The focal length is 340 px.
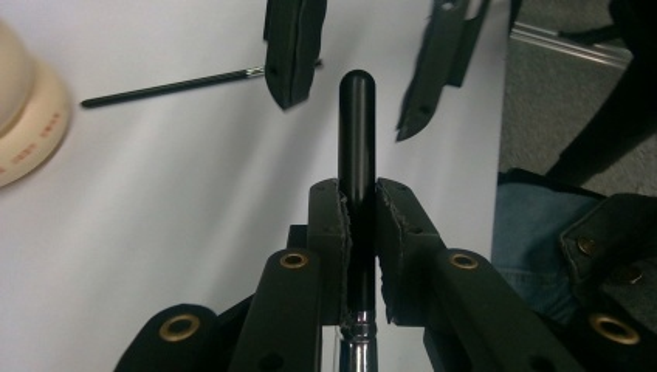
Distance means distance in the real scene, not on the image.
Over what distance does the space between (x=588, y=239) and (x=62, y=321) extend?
368 millimetres

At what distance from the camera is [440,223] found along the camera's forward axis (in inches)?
8.24

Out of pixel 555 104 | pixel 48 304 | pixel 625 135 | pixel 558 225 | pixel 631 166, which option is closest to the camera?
pixel 48 304

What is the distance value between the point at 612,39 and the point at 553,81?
30.9 cm

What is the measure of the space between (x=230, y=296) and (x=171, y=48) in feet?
0.621

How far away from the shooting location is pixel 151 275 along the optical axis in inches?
7.38

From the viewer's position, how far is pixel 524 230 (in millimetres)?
297

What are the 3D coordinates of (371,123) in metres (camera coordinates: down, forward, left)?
(-0.017, 0.091, -0.012)

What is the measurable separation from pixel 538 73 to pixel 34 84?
1.298m

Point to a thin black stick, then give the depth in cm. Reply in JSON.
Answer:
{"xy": [177, 84], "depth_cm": 23.6}

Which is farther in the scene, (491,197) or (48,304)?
(491,197)

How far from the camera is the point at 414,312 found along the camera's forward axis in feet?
0.237

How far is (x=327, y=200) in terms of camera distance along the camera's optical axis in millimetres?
85

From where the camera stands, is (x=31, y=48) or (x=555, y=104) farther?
(x=555, y=104)

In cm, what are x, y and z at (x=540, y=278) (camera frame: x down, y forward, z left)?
(7.8, 27.8, -17.8)

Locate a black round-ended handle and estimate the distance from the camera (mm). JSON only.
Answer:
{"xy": [358, 117], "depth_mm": 90}

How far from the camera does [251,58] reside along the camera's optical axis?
25.3 centimetres

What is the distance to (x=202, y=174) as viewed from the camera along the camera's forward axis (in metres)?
0.213

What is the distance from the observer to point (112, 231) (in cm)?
19.6
